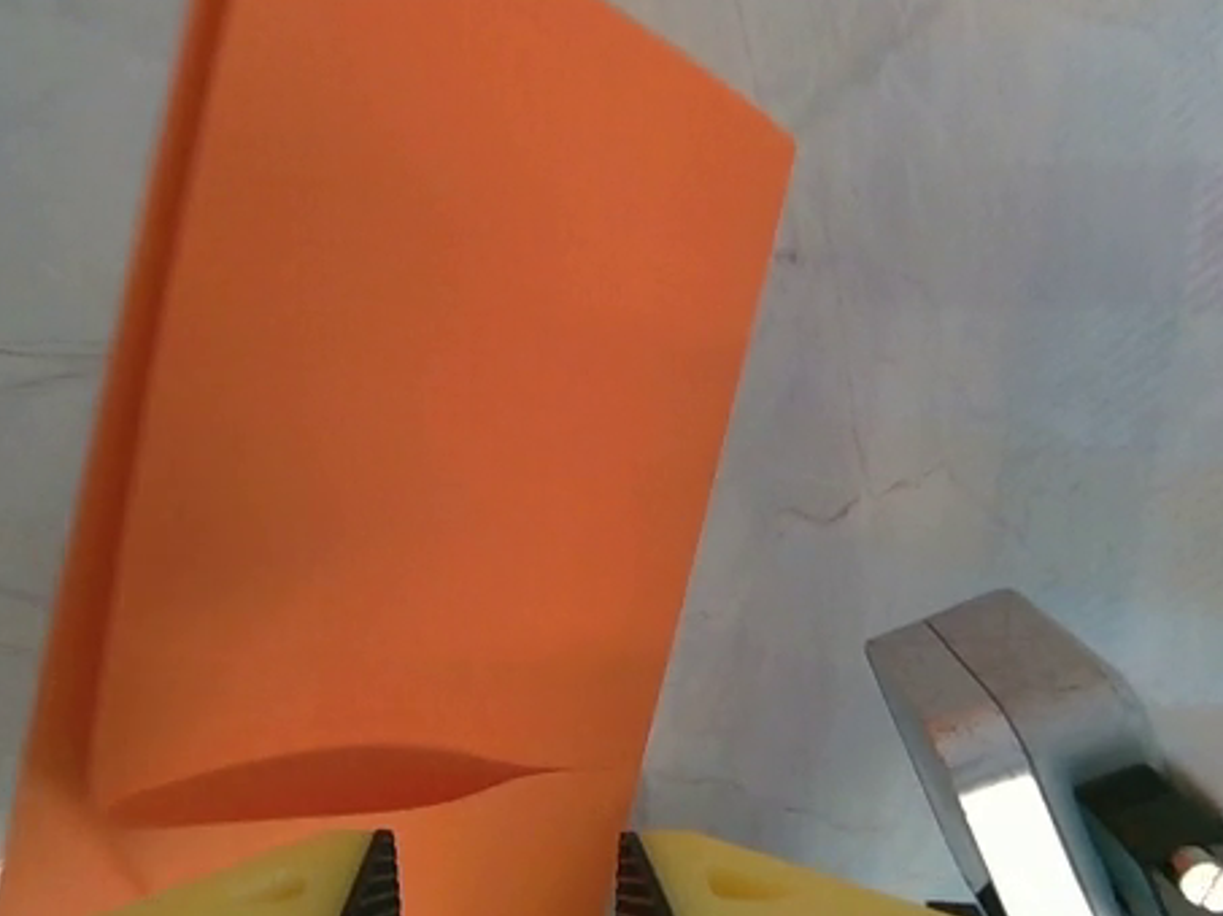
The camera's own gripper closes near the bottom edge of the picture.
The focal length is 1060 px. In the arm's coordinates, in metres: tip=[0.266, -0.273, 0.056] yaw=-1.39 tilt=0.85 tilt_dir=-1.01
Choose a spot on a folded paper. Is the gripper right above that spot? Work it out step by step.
Folded paper: at (433, 425)
Spot straight below the gripper: (256, 758)
Gap right in the image ≈ 0.026 m
Gap up in the image ≈ 0.035 m
Image right, in the arm's axes = (cos(yaw), sin(yaw)) = (cos(-1.39), sin(-1.39)) = (0.180, -0.984)
Image up, in the arm's axes = (-sin(yaw), cos(yaw)) = (0.984, 0.180)
Move = gap right × image right + gap up × image up = 0.026 × (0.180, -0.984) + 0.035 × (0.984, 0.180) = (0.039, -0.019) m
New position = tip + move = (0.266, -0.273) + (0.039, -0.019) = (0.305, -0.292) m
Distance to move = √(0.039² + (-0.019)²) = 0.043 m
Lined up (within 0.02 m)? 0.043 ≥ 0.02, so no
